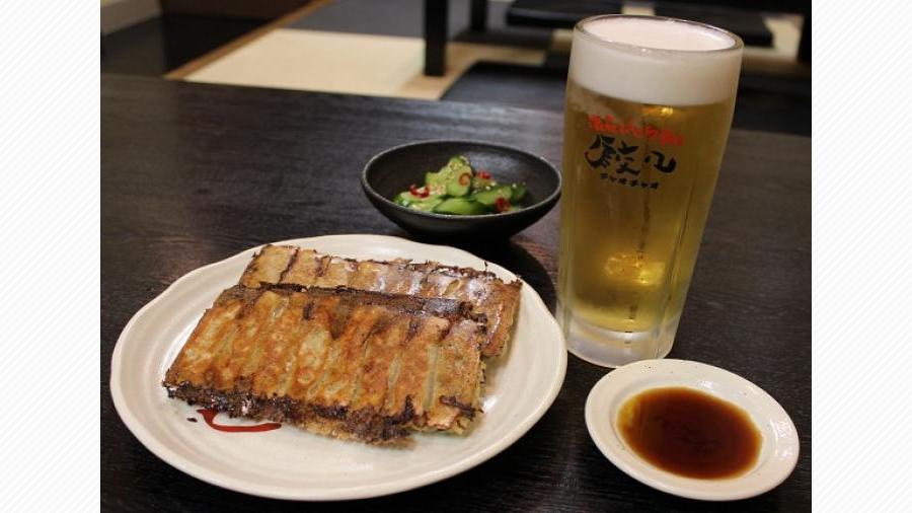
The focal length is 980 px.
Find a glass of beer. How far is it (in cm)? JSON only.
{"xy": [637, 176], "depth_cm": 45.9}
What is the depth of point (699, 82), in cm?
43.8
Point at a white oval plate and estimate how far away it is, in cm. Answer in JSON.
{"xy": [305, 450], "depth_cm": 43.1}
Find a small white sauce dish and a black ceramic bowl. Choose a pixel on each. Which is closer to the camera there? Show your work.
Small white sauce dish: at (707, 383), depth ≈ 46.7 cm
Black ceramic bowl: at (480, 157), depth ≈ 66.2 cm
Depths: 46.7 < 66.2
Closer to the camera: small white sauce dish
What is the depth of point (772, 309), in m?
0.56
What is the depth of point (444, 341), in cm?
45.8
